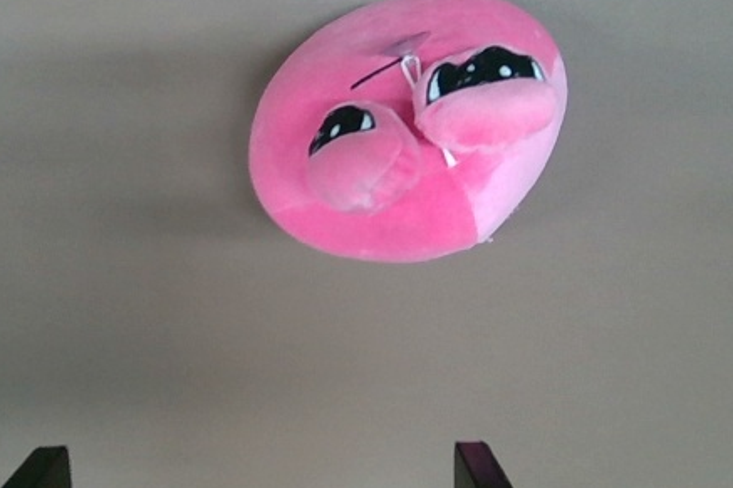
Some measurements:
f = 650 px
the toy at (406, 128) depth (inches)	11.2
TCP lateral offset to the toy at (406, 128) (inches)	right 2.2
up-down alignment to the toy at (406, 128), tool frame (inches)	up 3.3
